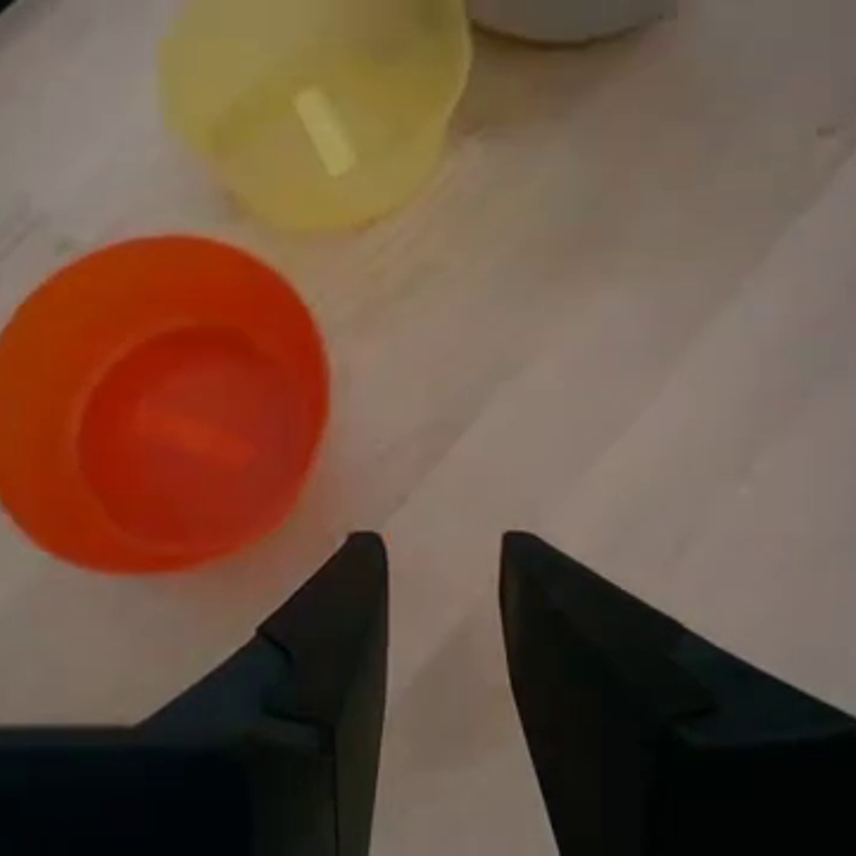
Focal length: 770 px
Would the hand remain short of the small red-orange bowl seen at 158,398 following a 9 centimetres forward move along its axis? (yes/no) Answer: Yes
Work out how far left or right the small red-orange bowl seen at 158,398 is from the claw. A rough figure will do. Spell it out. Answer: Left ten centimetres
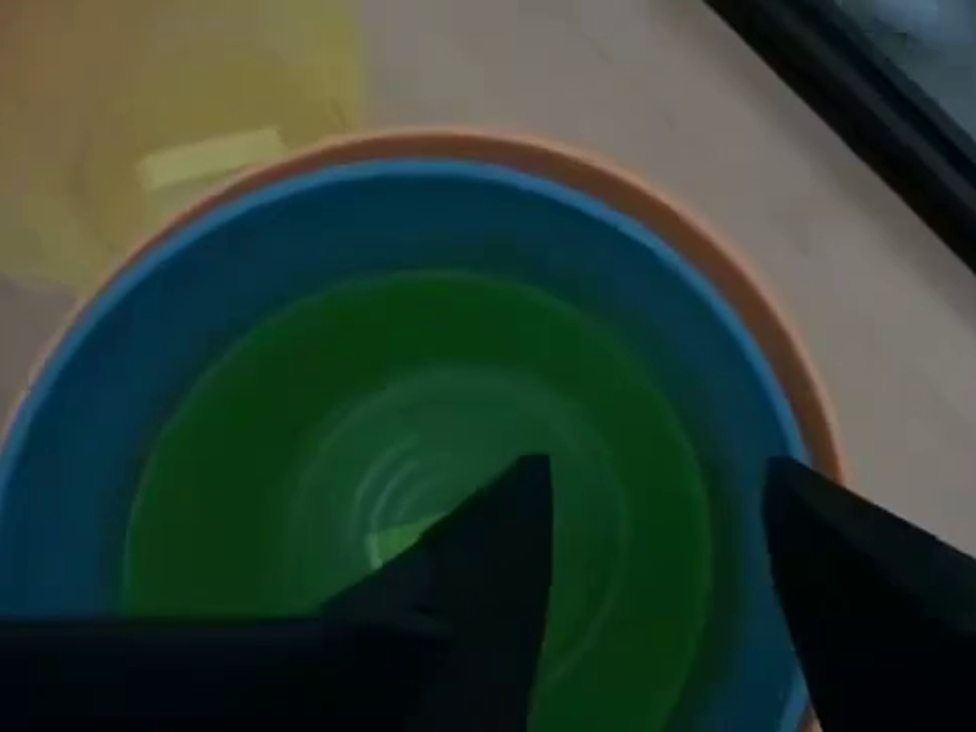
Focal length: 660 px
Would the hand remain short of the green bowl seen at 419,458 following a 10 centimetres forward move along its axis? (yes/no) Answer: No
Work out how far left or right the blue bowl seen at 114,367 is from the claw. A rough figure will do. Spell it out. Answer: Left ten centimetres
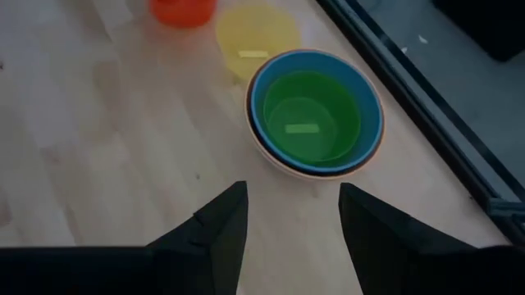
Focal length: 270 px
Would the hand remain short of the blue bowl seen at 373,107 following a 10 centimetres forward move along its axis? (yes/no) Answer: Yes
Work out how far left or right the blue bowl seen at 373,107 is from the claw. A rough figure will do. Spell it out. Answer: Right twelve centimetres
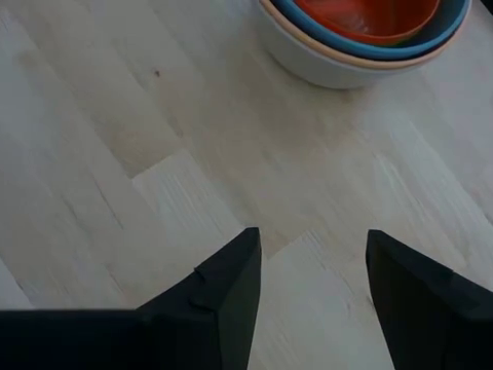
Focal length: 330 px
Would the hand remain short of the red-orange bowl seen at 369,15 following a 50 centimetres forward move along its axis? (yes/no) Answer: No
Work out how far left or right the red-orange bowl seen at 369,15 is from the claw. A rough figure will do. Spell it out. Answer: Right seven centimetres
